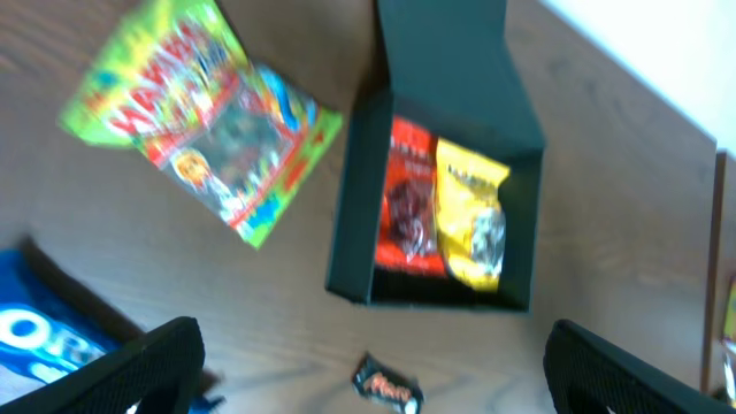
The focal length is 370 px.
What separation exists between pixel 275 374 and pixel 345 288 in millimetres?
102

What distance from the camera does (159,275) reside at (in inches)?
11.53

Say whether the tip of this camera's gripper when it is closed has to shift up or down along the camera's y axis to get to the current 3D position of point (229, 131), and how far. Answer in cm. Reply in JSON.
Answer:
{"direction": "up", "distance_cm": 9.3}

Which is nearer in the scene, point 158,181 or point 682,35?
point 158,181

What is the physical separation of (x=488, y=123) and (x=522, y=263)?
0.15 meters

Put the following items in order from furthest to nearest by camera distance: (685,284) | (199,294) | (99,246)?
(685,284)
(199,294)
(99,246)

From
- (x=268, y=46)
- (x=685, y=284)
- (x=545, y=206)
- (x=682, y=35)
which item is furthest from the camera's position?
(x=685, y=284)

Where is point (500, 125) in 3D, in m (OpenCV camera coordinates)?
(0.129, -0.082, 0.372)

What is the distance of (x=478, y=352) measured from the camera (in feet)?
1.48

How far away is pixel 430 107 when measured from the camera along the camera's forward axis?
33.8 centimetres

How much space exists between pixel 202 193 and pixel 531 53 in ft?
1.53

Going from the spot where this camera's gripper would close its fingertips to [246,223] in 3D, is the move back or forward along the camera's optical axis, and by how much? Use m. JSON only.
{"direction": "forward", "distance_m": 0.214}

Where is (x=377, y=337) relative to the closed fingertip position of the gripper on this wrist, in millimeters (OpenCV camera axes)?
(8, 100, 291)

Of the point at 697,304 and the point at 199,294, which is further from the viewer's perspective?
the point at 697,304

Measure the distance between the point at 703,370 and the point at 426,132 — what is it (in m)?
0.79

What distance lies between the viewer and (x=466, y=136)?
39.2 cm

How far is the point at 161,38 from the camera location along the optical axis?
26.4cm

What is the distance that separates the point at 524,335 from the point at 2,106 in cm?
56.6

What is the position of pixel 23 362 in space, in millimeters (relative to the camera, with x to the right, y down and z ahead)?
(-211, 94, 225)

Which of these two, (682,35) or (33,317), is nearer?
(33,317)

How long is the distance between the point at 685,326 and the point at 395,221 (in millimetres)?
707

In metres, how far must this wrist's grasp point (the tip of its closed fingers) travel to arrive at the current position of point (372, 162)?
0.24

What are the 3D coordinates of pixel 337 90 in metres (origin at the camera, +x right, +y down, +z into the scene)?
(-0.033, -0.117, 0.371)

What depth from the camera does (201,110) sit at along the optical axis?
11.01 inches

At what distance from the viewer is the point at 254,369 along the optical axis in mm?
326

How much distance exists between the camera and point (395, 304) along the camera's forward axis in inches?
11.91

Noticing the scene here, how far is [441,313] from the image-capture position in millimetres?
426
